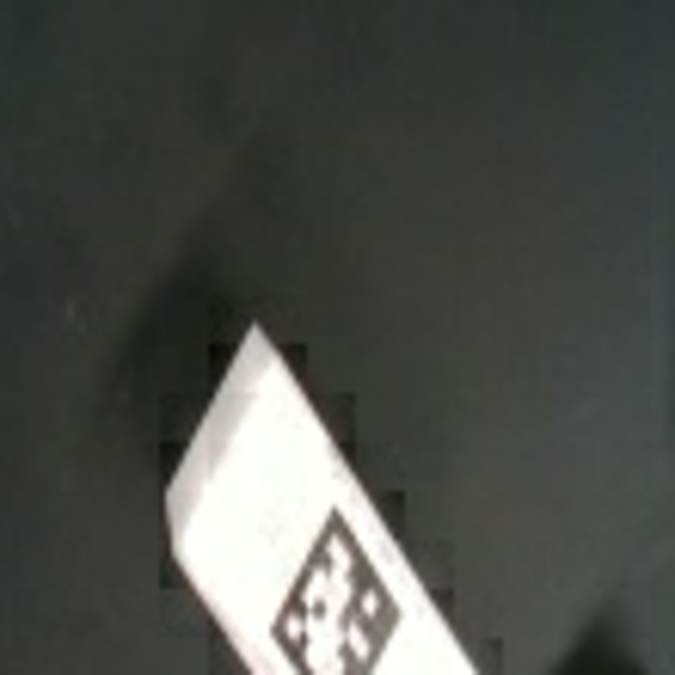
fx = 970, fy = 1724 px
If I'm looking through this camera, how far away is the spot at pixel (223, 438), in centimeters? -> about 19.3 centimeters
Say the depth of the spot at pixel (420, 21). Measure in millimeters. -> about 222 millimeters
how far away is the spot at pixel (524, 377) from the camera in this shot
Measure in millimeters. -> about 233 millimeters
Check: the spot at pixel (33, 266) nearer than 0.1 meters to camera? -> nope
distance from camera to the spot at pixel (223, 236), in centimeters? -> about 21.5 centimeters
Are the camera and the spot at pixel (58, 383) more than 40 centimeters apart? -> nope
